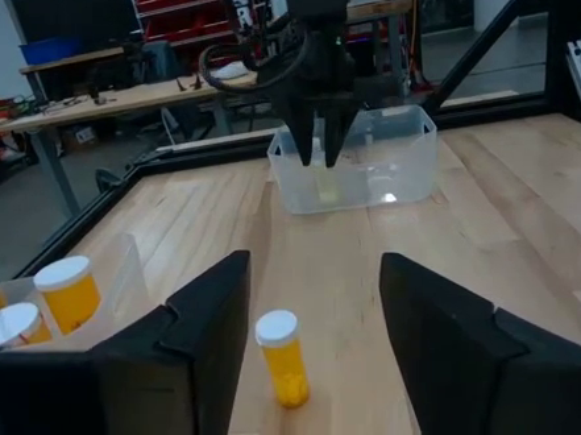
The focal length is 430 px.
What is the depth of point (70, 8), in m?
4.286
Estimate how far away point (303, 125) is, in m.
0.493
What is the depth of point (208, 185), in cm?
68.4
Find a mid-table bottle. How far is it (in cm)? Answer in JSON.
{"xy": [281, 355], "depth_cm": 26.2}
